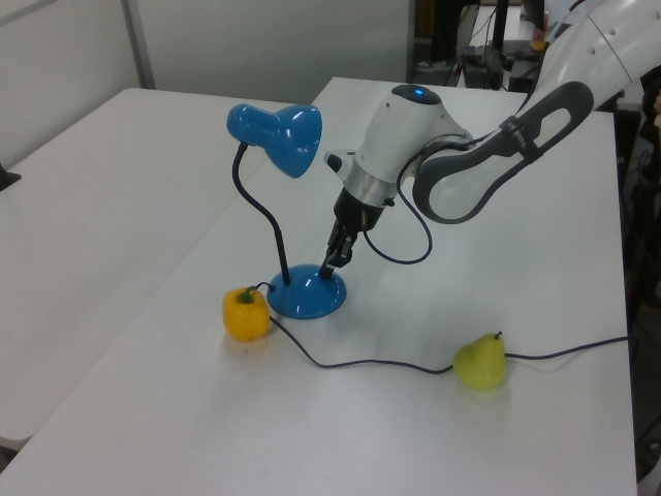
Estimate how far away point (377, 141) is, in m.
0.909
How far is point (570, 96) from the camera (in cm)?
79.3
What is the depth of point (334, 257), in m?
1.000
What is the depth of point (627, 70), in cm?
80.3
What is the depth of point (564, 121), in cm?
80.5
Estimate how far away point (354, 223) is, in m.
0.987
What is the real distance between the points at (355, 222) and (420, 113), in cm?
20.3
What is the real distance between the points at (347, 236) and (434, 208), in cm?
18.8
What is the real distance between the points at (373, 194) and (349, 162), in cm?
6.3
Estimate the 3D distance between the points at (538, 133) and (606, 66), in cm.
11.7
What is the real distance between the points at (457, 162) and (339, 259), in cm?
26.3
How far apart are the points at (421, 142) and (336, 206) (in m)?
0.178
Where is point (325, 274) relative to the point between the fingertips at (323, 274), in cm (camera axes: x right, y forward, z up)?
0.4, -1.6, 0.1
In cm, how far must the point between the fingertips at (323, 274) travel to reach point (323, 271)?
2.3
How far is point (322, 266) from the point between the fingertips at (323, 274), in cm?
2.5
